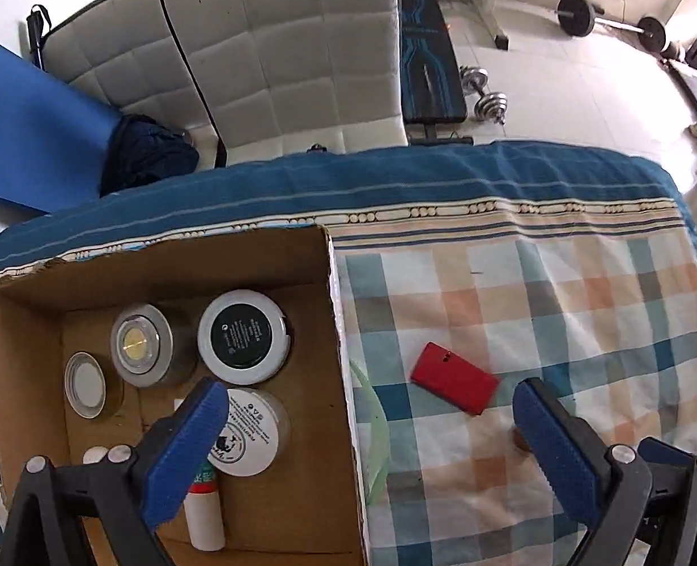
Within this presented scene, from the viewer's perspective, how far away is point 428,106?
1064 millimetres

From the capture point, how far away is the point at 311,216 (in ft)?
0.973

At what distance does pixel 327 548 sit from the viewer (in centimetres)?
22.7

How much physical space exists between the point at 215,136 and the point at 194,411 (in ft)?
2.497

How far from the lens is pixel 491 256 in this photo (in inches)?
10.78

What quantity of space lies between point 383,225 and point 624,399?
11.06 inches

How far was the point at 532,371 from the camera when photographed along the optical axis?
25.3 cm

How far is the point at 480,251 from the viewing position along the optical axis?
27.6 cm

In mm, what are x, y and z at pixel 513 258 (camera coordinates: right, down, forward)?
(139, -21, 270)

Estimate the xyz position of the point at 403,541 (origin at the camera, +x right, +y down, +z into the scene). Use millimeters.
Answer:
(42, 214, 228)

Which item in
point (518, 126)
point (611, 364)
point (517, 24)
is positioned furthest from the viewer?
point (517, 24)

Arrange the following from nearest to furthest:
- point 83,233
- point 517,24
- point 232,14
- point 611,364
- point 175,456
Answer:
1. point 175,456
2. point 611,364
3. point 83,233
4. point 232,14
5. point 517,24

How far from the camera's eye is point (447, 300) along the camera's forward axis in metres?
0.273

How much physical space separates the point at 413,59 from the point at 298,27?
79.8 cm

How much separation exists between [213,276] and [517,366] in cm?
24.8

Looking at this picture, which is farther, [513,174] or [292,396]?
[513,174]

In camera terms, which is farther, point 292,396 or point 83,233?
point 83,233

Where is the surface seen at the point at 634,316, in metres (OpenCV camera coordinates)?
(0.274, 0.034, 0.250)

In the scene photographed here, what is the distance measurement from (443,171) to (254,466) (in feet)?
0.942

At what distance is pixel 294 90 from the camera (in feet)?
1.933

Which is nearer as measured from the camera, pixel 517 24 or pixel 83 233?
pixel 83 233

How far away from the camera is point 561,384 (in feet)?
0.809

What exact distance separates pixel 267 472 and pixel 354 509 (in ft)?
0.250
